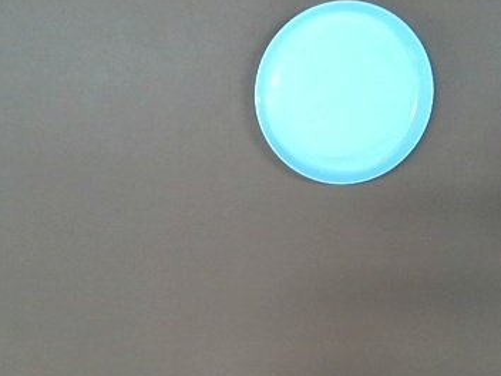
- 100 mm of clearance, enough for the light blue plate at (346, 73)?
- Nope
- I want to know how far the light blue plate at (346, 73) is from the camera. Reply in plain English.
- In camera coordinates, the light blue plate at (346, 73) has a depth of 58.0 cm.
